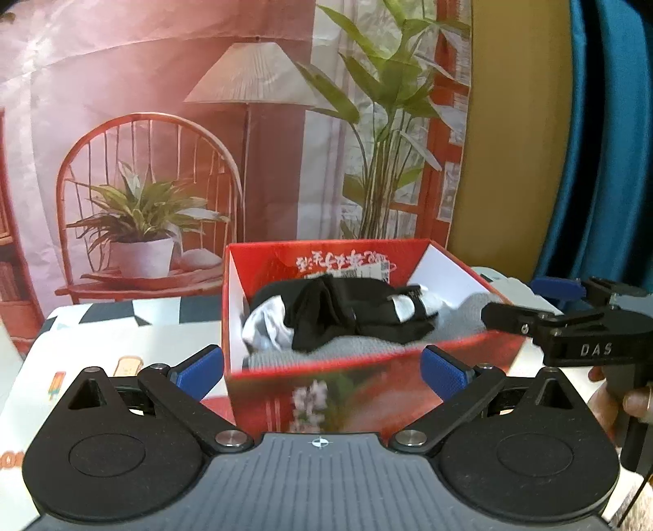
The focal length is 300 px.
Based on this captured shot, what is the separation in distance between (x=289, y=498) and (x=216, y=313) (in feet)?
1.43

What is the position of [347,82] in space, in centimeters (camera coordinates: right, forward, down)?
(4.6, 48.6, -36.4)

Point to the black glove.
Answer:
(347, 313)

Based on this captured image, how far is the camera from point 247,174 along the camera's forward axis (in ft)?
1.71

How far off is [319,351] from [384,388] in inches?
2.54

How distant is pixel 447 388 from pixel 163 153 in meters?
0.54

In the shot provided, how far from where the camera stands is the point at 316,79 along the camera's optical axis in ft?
1.53

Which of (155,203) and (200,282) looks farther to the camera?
(200,282)

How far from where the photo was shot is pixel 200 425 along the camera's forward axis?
62mm

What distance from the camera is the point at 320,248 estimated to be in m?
0.40

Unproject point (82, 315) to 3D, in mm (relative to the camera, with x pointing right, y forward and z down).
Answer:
(-412, 388, 70)

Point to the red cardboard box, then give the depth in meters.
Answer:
[327, 392], 0.220 meters

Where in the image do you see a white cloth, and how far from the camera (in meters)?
(265, 327), 0.285 meters

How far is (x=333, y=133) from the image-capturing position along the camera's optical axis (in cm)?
53.1

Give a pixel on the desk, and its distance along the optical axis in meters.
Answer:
(123, 339), 0.361 meters

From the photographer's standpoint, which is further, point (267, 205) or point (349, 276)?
point (267, 205)

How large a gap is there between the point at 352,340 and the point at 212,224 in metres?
0.40

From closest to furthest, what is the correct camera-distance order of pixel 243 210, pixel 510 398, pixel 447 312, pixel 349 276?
1. pixel 510 398
2. pixel 447 312
3. pixel 349 276
4. pixel 243 210

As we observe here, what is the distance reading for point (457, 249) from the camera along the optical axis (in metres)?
0.74

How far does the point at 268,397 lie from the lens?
20.7 cm

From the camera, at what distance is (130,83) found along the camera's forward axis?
35.9 centimetres
